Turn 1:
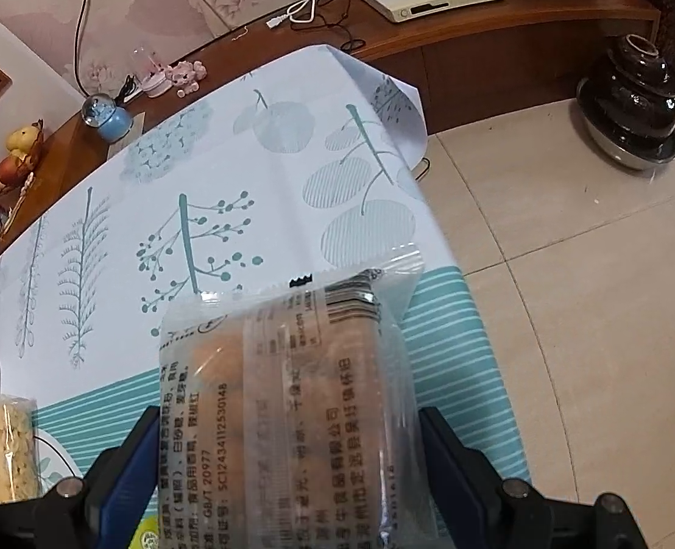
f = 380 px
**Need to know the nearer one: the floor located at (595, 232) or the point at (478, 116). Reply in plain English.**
the floor located at (595, 232)

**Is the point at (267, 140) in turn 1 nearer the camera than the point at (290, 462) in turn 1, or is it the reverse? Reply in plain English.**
The point at (290, 462) in turn 1 is the nearer one.

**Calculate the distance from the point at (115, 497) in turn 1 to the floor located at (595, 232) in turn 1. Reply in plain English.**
~102.0 cm

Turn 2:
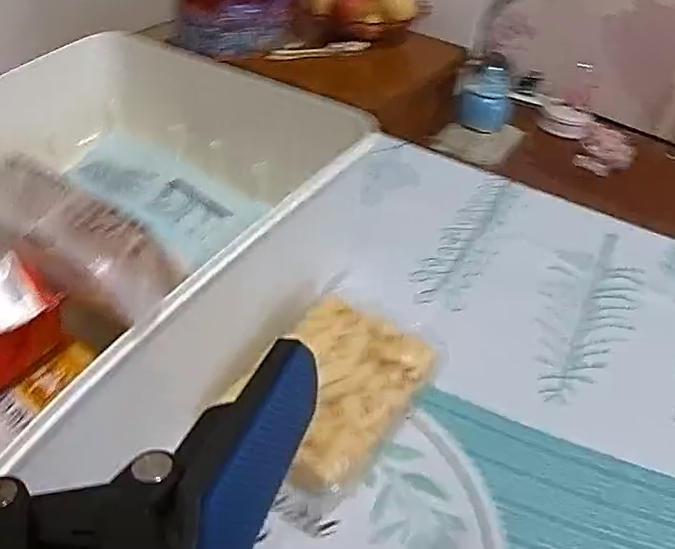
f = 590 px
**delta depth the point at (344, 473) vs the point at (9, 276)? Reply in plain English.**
Roughly 4.3 cm farther from the camera.

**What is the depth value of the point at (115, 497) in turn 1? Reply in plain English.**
Its depth is about 6.0 cm.

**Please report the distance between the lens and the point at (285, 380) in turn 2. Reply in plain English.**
I'd say 10.6 cm.

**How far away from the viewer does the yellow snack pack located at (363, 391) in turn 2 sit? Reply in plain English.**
I'd estimate 24.9 cm.

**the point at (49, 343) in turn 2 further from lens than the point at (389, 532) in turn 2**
Nope

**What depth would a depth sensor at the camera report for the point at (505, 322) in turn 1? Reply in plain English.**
It's roughly 76.6 cm from the lens.

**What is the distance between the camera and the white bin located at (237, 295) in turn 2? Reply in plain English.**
About 23.8 cm.

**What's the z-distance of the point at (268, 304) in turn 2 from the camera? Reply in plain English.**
26.9 cm.

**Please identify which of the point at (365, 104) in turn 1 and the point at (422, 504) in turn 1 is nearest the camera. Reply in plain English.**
The point at (422, 504) in turn 1 is nearer.

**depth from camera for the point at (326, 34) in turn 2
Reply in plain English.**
It's roughly 108.0 cm from the lens.

